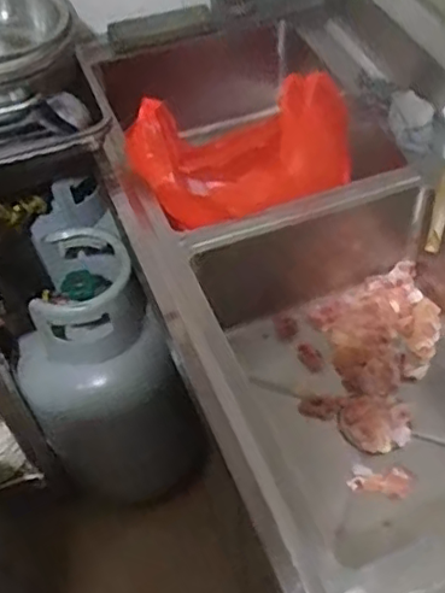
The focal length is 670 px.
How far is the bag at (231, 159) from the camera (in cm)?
107.2
